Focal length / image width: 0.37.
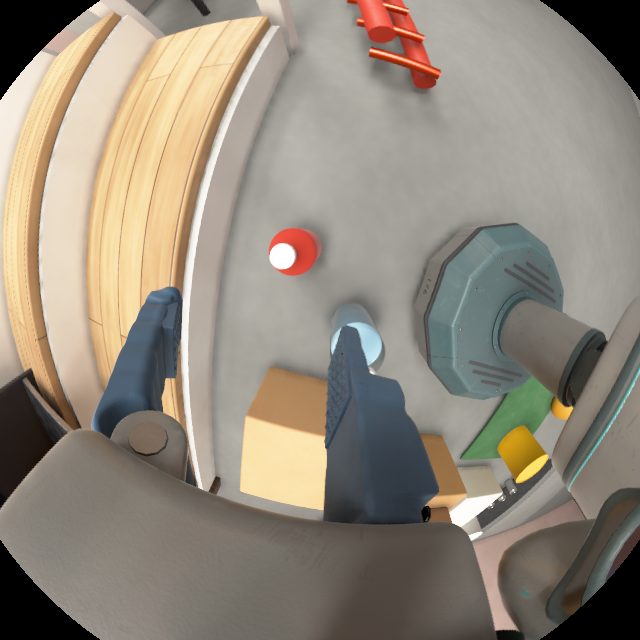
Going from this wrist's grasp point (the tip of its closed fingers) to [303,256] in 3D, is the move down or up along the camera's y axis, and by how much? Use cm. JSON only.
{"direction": "up", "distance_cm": 13.4}

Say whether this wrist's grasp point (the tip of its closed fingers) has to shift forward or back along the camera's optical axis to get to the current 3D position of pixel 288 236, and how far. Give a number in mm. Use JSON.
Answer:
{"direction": "forward", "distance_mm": 271}

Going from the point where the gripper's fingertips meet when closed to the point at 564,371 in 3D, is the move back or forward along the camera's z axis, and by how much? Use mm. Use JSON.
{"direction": "forward", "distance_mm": 95}

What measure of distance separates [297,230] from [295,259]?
3.40 inches

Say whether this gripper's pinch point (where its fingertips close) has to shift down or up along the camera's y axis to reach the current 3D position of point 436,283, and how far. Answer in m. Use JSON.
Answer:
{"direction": "up", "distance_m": 0.103}

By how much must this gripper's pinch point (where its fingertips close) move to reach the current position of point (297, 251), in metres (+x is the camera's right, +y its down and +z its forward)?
(-0.049, -0.139, 0.260)

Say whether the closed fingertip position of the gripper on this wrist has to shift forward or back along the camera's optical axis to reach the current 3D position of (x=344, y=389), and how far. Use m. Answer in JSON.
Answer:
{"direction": "back", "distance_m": 0.061}

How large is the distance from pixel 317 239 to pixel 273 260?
0.204 metres

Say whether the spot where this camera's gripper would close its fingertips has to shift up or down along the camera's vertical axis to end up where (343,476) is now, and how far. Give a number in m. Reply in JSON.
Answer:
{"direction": "down", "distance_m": 0.027}

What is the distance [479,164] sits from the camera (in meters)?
0.499

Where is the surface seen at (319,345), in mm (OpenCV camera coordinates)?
(-2, 79, 721)

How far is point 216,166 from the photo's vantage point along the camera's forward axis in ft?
1.375

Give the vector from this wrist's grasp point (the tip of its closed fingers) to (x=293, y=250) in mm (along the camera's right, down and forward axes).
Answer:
(-51, -129, 221)

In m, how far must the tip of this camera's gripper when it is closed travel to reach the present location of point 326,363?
0.609

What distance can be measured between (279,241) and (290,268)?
55 millimetres

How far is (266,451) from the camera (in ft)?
1.794

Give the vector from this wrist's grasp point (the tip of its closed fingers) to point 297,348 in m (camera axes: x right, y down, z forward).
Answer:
(-0.079, 0.073, 0.585)

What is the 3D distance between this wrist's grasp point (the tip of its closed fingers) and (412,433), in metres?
0.088

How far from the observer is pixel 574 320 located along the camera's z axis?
0.862 feet

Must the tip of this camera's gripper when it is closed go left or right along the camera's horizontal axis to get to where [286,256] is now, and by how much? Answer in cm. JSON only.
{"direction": "left", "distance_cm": 6.3}
